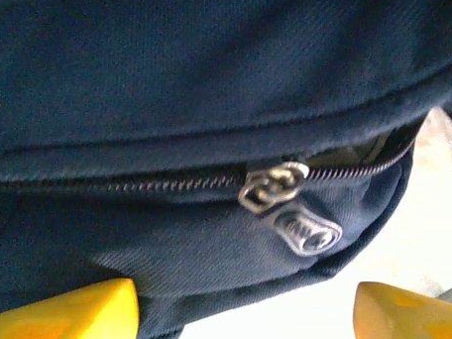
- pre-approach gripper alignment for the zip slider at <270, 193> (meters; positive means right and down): 0.005, -0.028
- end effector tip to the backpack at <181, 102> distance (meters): 0.051
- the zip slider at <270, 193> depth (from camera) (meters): 0.083
